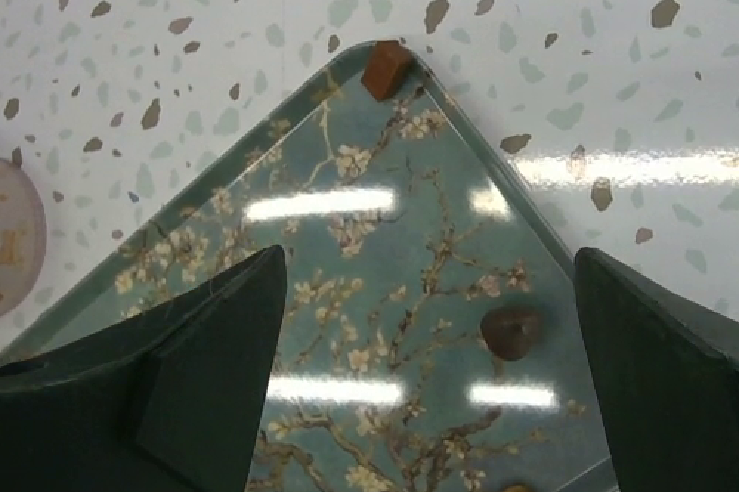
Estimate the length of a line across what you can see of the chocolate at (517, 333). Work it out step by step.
True size ≈ 3.0 cm
Edge pixels: (508, 305), (525, 355)
Size in pixels = √((525 − 508)² + (355 − 305)²) = 53 px
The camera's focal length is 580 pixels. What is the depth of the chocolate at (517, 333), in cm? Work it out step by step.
Distance = focal length × true size ÷ size in pixels = 580 × 3.0 ÷ 53 = 32.8 cm
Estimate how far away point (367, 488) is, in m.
0.369
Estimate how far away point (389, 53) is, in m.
0.347
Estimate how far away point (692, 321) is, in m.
0.093
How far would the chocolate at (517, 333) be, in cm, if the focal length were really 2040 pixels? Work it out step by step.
Distance = focal length × true size ÷ size in pixels = 2040 × 3.0 ÷ 53 = 115.5 cm
